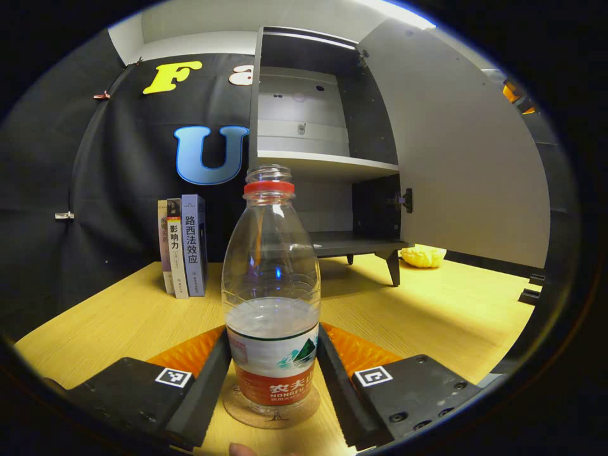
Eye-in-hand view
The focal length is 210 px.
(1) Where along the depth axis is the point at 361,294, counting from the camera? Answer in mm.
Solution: About 455 millimetres.
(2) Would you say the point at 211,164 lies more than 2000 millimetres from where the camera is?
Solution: No.
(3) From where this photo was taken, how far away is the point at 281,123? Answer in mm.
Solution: About 622 millimetres.
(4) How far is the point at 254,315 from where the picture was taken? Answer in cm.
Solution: About 9.3 centimetres.
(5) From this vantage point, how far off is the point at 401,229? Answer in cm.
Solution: About 45.9 centimetres.
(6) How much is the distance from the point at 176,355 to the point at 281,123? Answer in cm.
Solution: About 74.1 centimetres.
